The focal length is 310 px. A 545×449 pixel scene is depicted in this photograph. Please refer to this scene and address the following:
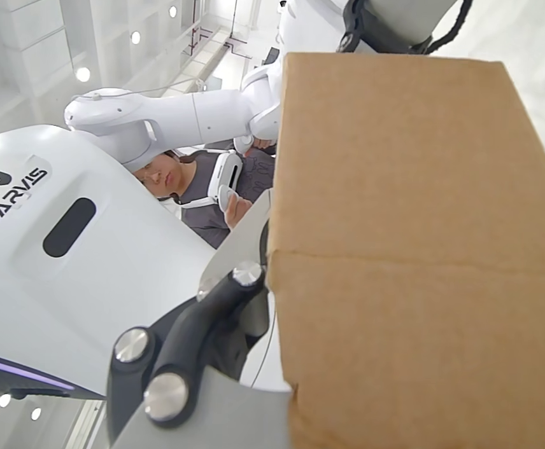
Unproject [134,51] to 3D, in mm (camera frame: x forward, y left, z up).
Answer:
(5258, 2538, 3123)

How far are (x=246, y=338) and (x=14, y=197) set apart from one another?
0.314 m

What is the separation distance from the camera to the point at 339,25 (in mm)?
268

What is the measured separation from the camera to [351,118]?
0.093 meters

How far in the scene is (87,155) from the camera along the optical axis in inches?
14.10

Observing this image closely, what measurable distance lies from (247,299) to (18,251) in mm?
291

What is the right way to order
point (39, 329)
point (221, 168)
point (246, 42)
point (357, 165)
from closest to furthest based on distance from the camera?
point (357, 165), point (39, 329), point (221, 168), point (246, 42)

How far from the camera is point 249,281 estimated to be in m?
0.084

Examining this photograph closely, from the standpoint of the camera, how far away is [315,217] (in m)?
0.076

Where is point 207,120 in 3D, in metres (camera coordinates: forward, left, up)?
(0.469, 0.104, 0.164)

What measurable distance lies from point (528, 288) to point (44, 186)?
0.375 m

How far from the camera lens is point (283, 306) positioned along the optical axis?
66 millimetres

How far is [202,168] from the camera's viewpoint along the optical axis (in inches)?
36.31

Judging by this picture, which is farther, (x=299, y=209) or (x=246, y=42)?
(x=246, y=42)

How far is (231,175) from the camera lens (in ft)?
2.999

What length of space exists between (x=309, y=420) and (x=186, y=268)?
35.8 centimetres

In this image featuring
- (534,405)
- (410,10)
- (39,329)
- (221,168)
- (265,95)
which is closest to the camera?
(534,405)

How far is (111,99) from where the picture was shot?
460 millimetres

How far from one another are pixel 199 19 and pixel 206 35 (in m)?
0.445

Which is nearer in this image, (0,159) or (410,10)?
(410,10)

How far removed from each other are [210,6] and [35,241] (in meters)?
7.608

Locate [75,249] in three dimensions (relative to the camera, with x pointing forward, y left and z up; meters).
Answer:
(0.316, 0.196, -0.024)

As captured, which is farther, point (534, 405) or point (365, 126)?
point (365, 126)
